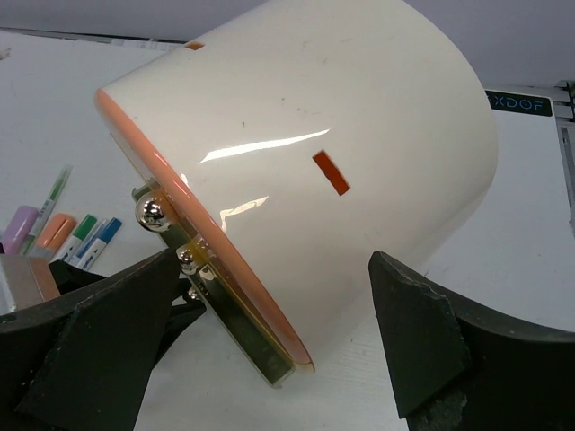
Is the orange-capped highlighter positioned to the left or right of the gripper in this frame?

Hmm, left.

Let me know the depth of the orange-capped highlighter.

15.9 inches from the camera.

